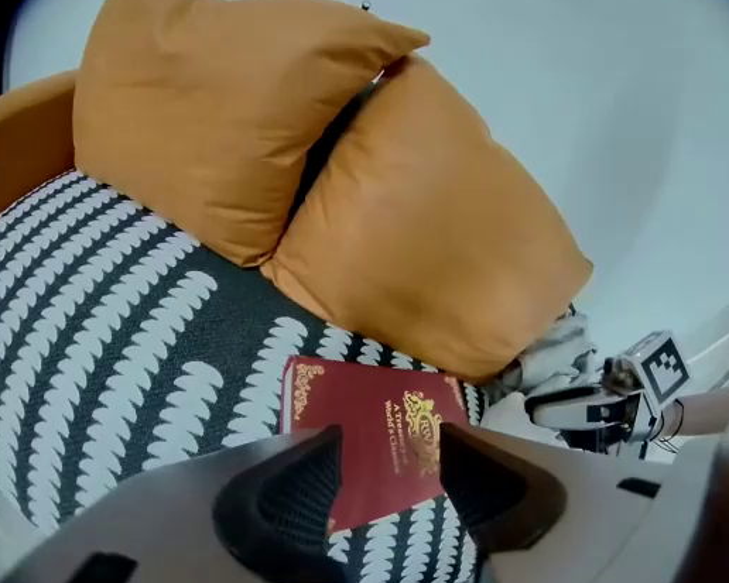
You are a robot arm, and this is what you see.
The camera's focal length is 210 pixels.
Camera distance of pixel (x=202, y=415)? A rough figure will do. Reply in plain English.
Pixel (x=202, y=415) appears at a camera distance of 16 centimeters.
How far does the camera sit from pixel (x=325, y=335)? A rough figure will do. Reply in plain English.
Pixel (x=325, y=335) is at a depth of 30 centimeters.
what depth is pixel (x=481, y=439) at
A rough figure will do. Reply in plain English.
The depth of pixel (x=481, y=439) is 6 centimeters.
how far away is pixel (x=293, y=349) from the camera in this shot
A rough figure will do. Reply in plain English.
Pixel (x=293, y=349) lies at roughly 26 centimeters from the camera.
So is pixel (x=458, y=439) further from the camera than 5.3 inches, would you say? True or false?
false
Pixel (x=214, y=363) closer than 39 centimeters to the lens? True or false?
true
